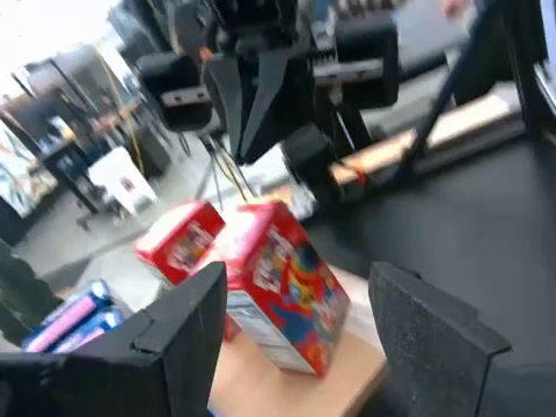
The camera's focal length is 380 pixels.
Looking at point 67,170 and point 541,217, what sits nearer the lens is point 541,217.
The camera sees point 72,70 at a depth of 418 centimeters.
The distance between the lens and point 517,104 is 67 centimeters.
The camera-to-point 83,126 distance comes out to 390 centimeters.
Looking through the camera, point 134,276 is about 279 centimeters away.
